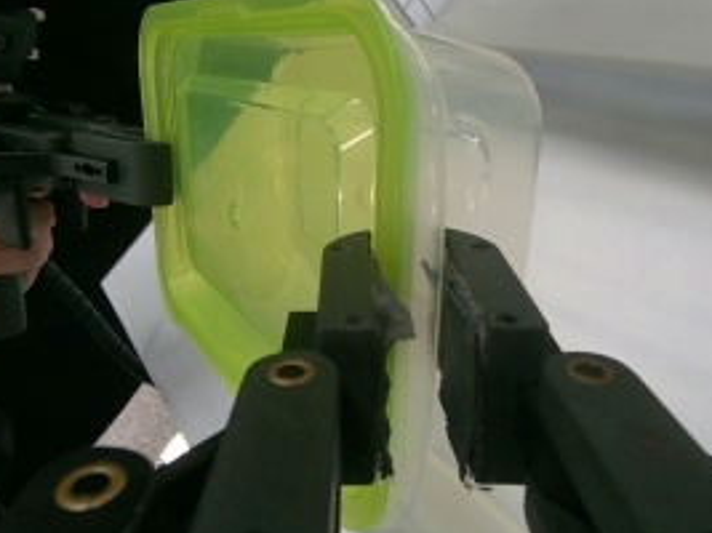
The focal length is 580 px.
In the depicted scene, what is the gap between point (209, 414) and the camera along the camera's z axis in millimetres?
350

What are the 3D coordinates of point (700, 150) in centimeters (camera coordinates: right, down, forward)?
(14.4, -4.9, 24.0)

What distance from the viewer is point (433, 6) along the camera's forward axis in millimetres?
405

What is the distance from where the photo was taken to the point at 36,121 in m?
0.238

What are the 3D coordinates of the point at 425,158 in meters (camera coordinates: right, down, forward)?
(0.010, -0.016, 0.087)

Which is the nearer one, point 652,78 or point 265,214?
point 265,214

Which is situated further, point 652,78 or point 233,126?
point 652,78

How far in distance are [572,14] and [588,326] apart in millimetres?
181

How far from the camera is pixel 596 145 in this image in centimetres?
27.4

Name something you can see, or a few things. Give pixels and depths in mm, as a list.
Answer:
- green lid [260, 179]: 179 mm

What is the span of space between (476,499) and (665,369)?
0.086 m

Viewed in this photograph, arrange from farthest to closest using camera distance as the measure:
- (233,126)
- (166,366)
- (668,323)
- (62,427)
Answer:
1. (62,427)
2. (166,366)
3. (668,323)
4. (233,126)

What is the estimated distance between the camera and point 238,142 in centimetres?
18.0

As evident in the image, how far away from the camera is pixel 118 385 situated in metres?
1.228

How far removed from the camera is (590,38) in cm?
29.4

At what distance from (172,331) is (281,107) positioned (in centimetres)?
29.4

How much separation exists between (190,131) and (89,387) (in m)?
1.154

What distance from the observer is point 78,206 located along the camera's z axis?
255 mm
